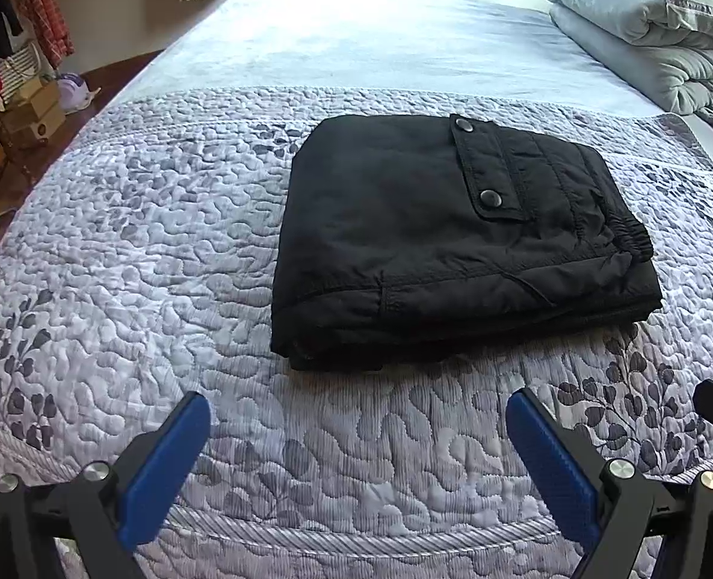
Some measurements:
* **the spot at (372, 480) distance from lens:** 22 centimetres
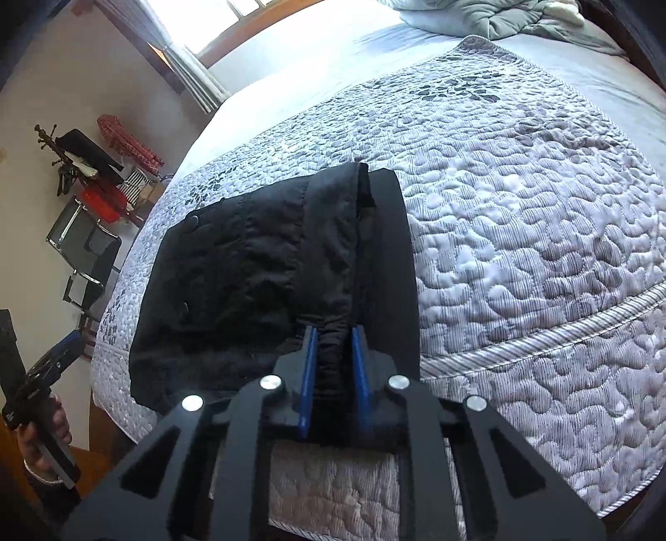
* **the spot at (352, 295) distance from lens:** 13 centimetres
